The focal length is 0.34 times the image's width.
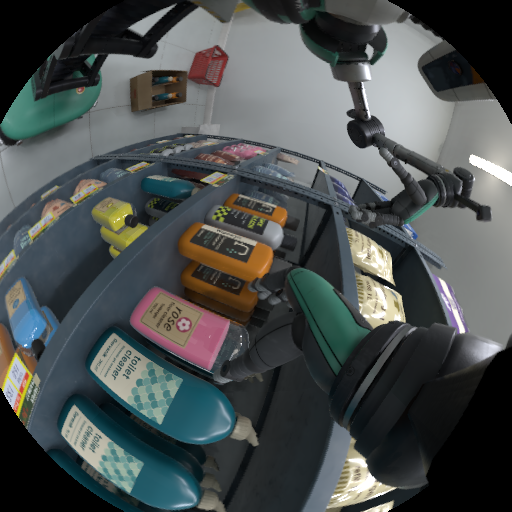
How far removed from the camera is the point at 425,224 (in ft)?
3.864

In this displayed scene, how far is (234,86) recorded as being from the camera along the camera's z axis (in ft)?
3.943

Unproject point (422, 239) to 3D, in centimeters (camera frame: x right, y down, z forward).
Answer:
(172.9, -17.1, 120.2)

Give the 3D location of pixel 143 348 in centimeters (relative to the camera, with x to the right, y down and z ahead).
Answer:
(-14.8, 12.2, 17.2)

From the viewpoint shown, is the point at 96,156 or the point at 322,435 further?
the point at 96,156

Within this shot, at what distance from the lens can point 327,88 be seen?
100.0 centimetres

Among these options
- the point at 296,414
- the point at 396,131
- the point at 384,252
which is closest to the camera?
the point at 296,414

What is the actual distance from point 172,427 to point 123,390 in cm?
7.1

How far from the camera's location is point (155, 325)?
21.8 cm

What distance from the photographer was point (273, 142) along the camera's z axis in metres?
1.558

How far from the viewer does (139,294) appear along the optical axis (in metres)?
0.240

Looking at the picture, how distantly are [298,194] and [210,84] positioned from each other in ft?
5.718

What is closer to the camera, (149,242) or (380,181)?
(149,242)

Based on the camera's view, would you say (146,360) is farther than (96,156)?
No

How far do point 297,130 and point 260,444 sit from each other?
2120 mm

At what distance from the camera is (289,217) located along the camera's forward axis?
48.2 cm

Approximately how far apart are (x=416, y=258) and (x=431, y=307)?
0.202 meters

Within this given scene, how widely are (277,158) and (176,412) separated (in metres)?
1.367

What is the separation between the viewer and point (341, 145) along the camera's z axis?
135.5 cm

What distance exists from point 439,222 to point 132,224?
7.091ft

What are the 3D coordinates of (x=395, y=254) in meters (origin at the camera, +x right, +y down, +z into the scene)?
(0.595, -0.006, 0.572)

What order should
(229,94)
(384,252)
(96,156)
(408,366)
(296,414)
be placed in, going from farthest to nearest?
1. (229,94)
2. (96,156)
3. (384,252)
4. (296,414)
5. (408,366)

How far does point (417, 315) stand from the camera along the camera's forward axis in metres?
0.351
